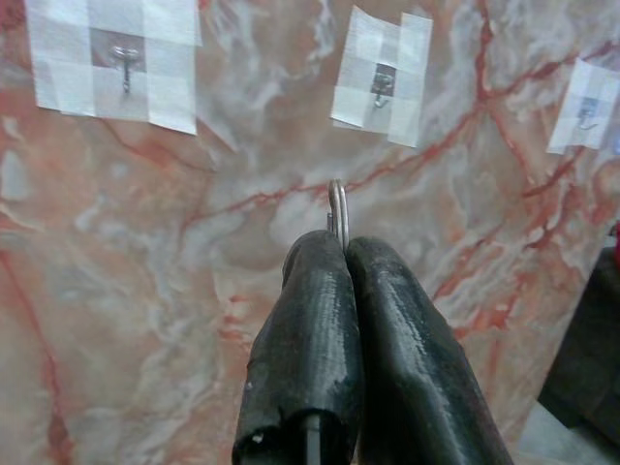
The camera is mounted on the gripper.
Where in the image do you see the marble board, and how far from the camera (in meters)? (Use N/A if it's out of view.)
<194, 291>, 0.347 meters
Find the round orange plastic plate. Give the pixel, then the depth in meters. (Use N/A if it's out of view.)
N/A
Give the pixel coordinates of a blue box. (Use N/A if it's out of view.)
N/A
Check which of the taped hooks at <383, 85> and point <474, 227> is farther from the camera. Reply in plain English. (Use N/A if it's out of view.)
I think point <474, 227>.
